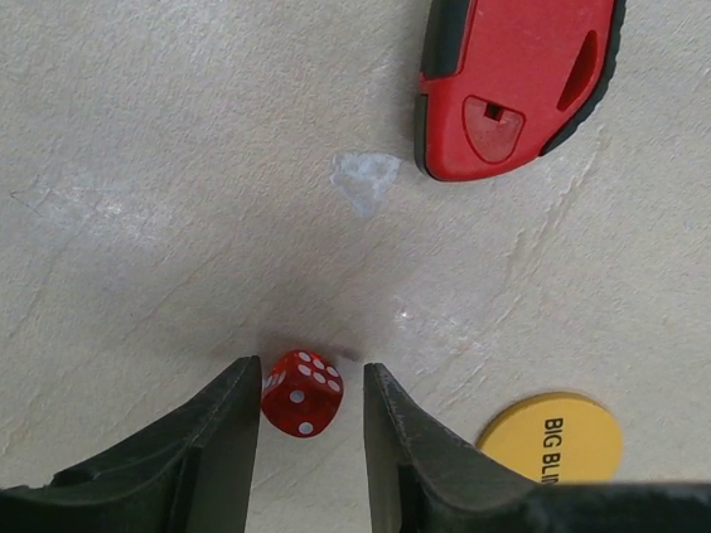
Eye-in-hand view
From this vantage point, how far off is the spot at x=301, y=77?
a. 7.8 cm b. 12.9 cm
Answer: b
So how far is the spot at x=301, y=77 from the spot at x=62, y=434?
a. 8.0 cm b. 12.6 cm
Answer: b
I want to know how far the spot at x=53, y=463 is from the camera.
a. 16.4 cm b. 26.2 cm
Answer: a
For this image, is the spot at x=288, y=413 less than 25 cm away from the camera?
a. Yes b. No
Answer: a
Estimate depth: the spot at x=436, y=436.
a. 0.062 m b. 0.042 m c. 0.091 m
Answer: c
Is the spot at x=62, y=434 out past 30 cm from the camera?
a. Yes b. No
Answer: b
